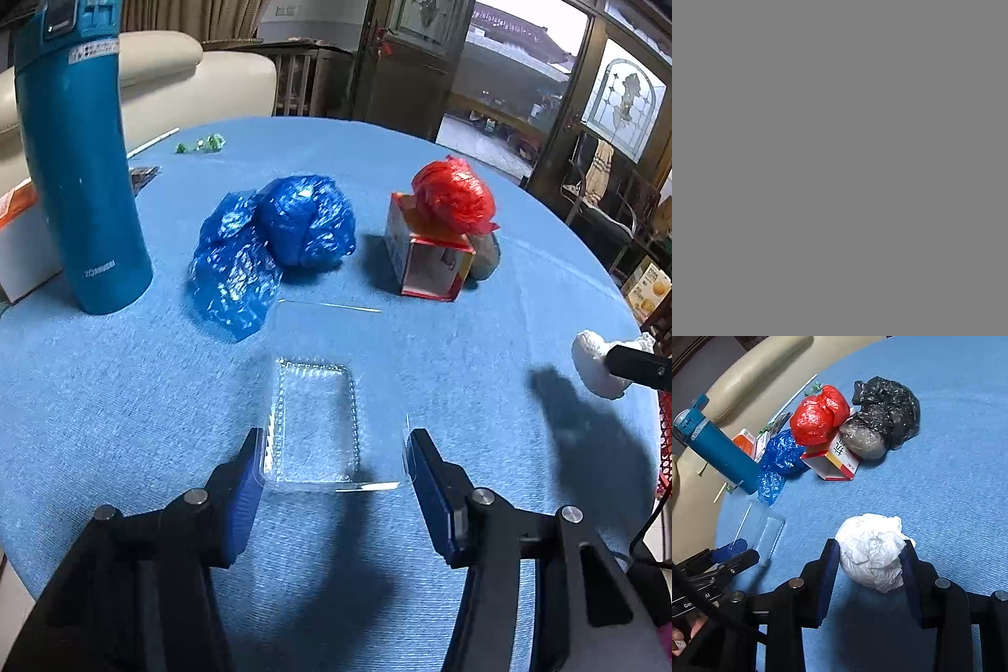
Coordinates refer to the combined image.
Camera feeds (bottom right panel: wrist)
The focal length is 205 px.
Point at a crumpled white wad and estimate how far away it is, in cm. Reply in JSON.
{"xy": [873, 555], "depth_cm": 11.0}
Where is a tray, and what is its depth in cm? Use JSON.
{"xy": [769, 535], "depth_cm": 23.3}
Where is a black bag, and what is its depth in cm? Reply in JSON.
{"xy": [890, 405], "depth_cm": 22.0}
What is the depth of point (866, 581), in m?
0.115
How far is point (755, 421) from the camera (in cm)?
61.8
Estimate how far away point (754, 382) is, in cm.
54.8
